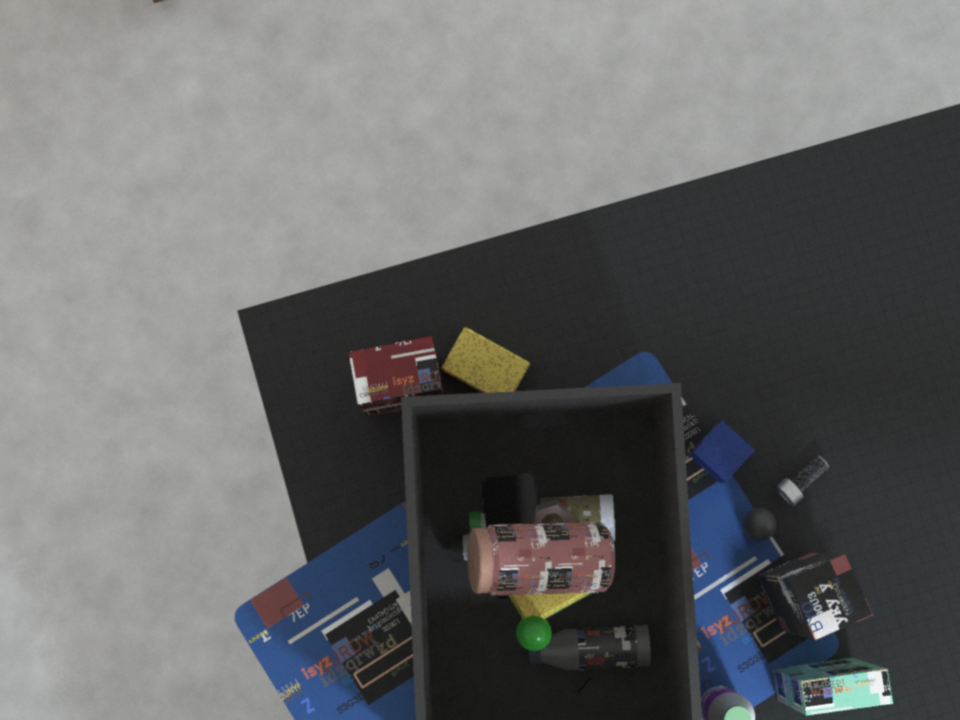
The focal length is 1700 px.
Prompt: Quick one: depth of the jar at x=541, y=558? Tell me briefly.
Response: It's roughly 1.80 meters from the lens.

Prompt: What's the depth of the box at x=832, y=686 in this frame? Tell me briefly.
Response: 1.83 meters.

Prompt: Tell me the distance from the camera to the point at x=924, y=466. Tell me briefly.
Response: Roughly 2.03 meters.

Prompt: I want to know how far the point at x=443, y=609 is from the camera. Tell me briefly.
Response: The depth is 2.01 meters.

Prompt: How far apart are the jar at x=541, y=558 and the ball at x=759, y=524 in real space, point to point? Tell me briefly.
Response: Roughly 0.32 meters.

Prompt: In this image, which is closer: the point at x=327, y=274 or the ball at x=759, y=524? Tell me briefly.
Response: Pretty sure it's the ball at x=759, y=524.

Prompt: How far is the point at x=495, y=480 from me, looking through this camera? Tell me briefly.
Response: I'd say 1.93 meters.

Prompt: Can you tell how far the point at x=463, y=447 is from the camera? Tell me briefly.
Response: 2.03 meters, roughly.

